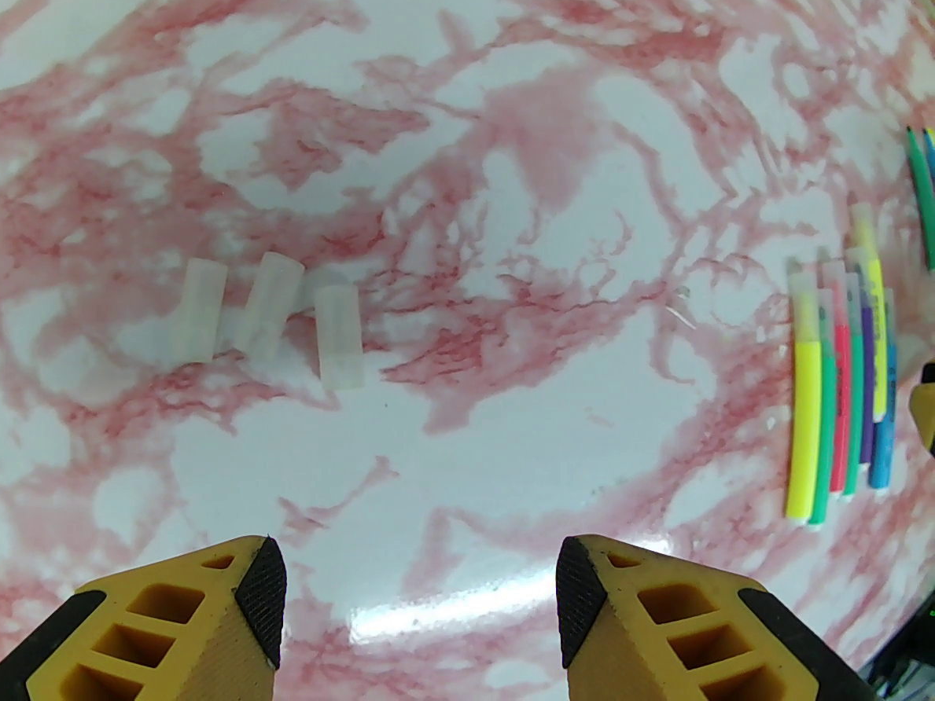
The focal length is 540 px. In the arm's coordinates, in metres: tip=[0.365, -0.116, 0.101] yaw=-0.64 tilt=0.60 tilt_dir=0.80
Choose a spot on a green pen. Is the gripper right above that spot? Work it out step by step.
Green pen: pixel (828, 358)
Spot straight below the gripper: (366, 459)
Offset right in the image ≈ 0.228 m
Offset up in the image ≈ 0.029 m
Image right, in the arm's axes = (cos(yaw), sin(yaw)) = (cos(-0.64), sin(-0.64)) = (0.802, -0.597)
Image up, in the arm's axes = (-sin(yaw), cos(yaw)) = (0.597, 0.802)
Move = offset right * image right + offset up * image up = 0.228 * (0.802, -0.597) + 0.029 * (0.597, 0.802) = (0.200, -0.113) m
New position = tip + move = (0.365, -0.116) + (0.200, -0.113) = (0.565, -0.229) m
Length of the move = sqrt(0.200^2 + (-0.113)^2) = 0.230 m
Lined up (within 0.02 m)? 0.230 >= 0.02, so no
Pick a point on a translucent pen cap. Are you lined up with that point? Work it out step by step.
Translucent pen cap: pixel (804, 291)
Spot straight below the gripper: (366, 459)
Offset right in the image ≈ 0.213 m
Offset up in the image ≈ 0.064 m
Image right, in the arm's axes = (cos(yaw), sin(yaw)) = (cos(-0.64), sin(-0.64)) = (0.802, -0.597)
Image up, in the arm's axes = (-sin(yaw), cos(yaw)) = (0.597, 0.802)
Move = offset right * image right + offset up * image up = 0.213 * (0.802, -0.597) + 0.064 * (0.597, 0.802) = (0.209, -0.076) m
New position = tip + move = (0.365, -0.116) + (0.209, -0.076) = (0.574, -0.192) m
Length of the move = sqrt(0.209^2 + (-0.076)^2) = 0.222 m
Lined up (within 0.02 m)? 0.222 >= 0.02, so no
